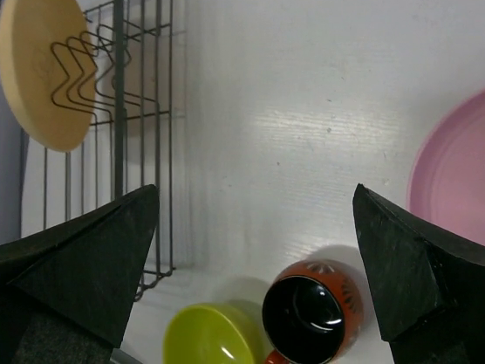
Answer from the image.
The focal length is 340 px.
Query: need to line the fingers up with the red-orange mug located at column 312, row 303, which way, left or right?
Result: right
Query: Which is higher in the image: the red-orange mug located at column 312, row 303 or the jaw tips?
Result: the jaw tips
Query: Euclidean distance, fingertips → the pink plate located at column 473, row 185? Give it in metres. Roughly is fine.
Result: 0.21 m
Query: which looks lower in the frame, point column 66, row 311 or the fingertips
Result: point column 66, row 311
